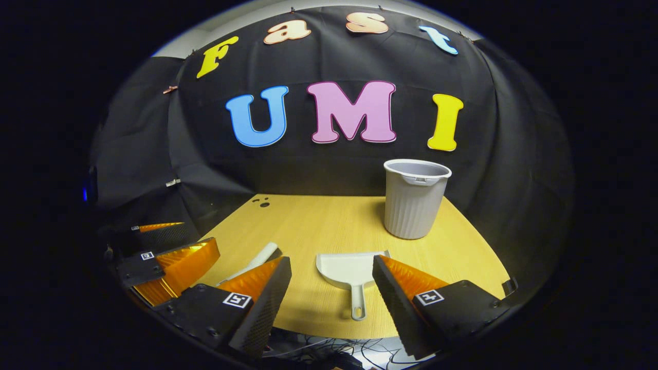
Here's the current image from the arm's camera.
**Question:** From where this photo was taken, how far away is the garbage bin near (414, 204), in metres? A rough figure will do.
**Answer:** 0.40 metres

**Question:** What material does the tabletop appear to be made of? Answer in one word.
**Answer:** Wood

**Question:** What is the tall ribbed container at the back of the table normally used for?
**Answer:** Holding trash

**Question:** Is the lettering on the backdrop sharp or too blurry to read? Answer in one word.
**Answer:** Sharp

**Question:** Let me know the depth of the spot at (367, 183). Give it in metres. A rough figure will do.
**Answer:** 0.71 metres

